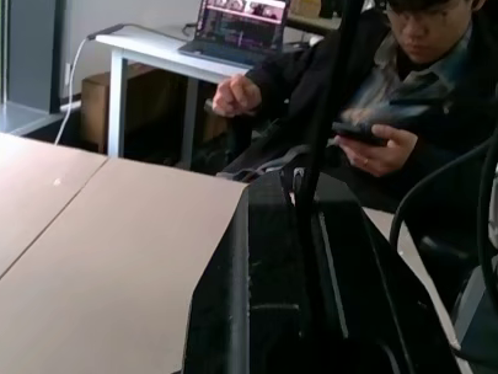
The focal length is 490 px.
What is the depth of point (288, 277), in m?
0.064
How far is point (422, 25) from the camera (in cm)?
85.8
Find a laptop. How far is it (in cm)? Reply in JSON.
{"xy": [240, 23], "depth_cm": 155.6}
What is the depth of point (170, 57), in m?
1.388
